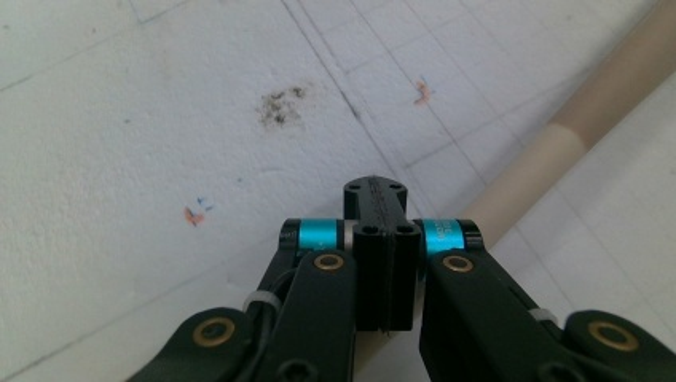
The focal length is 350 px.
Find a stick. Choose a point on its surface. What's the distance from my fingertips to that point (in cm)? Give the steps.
Where the fingertips would meet: pixel (369, 210), depth ~ 11.2 cm
Stick: pixel (560, 152), depth ~ 11.6 cm
Ahead = object depth - fingertip depth = 11.6 - 11.2 = 0.4 cm
Right of the fingertips ~ 6.5 cm
Down from the fingertips ~ -1.9 cm
Straight-line distance = sqrt(ahead**2 + right**2 + down**2) = sqrt(0.4**2 + 6.5**2 + (-1.9)**2) = 6.8 cm
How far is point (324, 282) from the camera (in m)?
0.062
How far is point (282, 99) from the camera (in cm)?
13.8
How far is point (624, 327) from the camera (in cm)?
5.4
